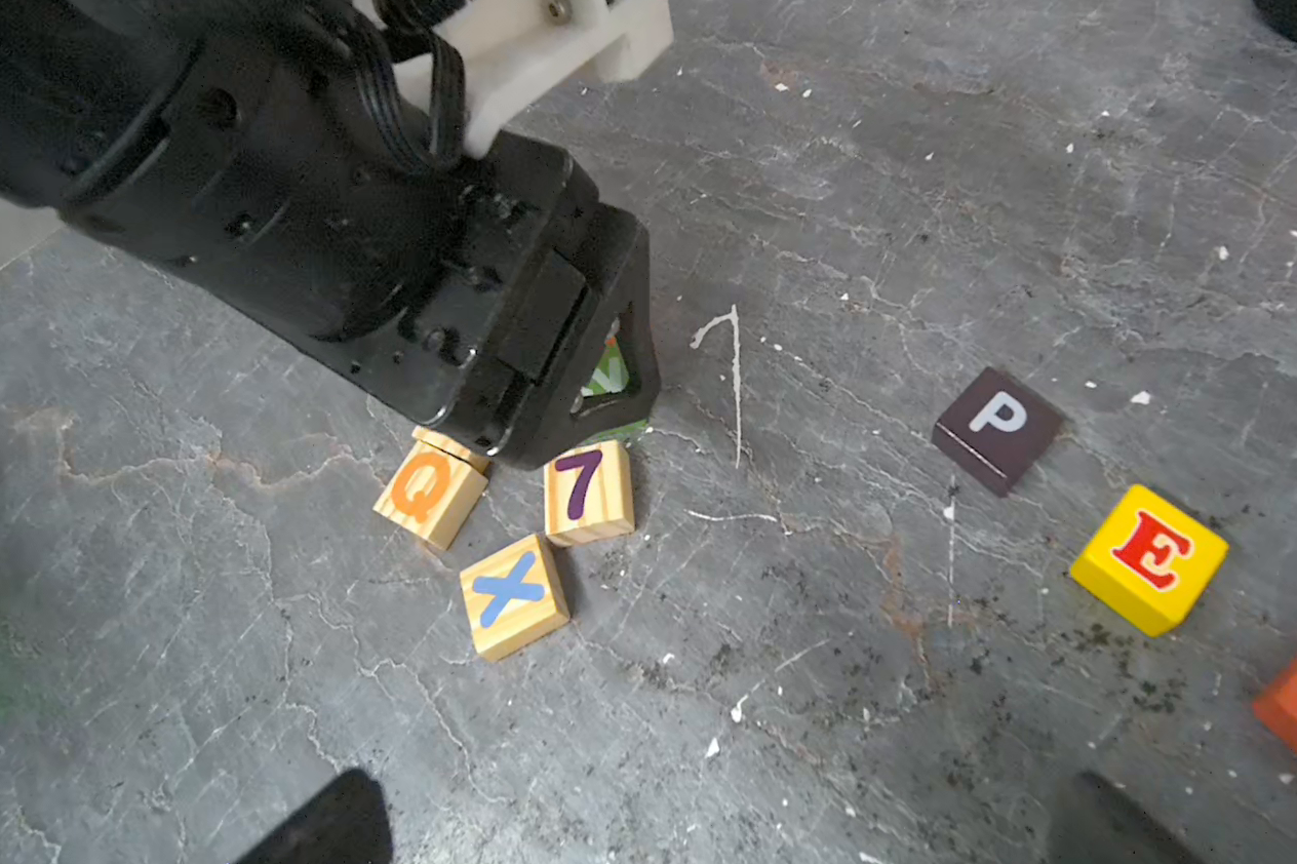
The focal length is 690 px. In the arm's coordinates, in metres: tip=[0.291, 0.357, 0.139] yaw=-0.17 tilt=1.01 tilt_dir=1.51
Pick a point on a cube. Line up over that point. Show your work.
Cube: pixel (515, 605)
Going straight down, the gripper lands at: (802, 829)
Offset right in the picture ≈ -0.094 m
Offset up in the picture ≈ 0.061 m
Picture right, in the arm's axes = (cos(yaw), sin(yaw)) = (cos(-0.17), sin(-0.17)) = (0.986, -0.169)
Picture up, in the arm's axes = (-sin(yaw), cos(yaw)) = (0.169, 0.986)
Move = offset right × picture right + offset up × picture up = -0.094 × (0.986, -0.169) + 0.061 × (0.169, 0.986) = (-0.082, 0.076) m
Goal = tip + move = (0.291, 0.357) + (-0.082, 0.076) = (0.209, 0.433) m
Distance to move = √((-0.082)² + 0.076²) = 0.112 m
Lined up already (within 0.02 m)? 0.112 ≥ 0.02, so no
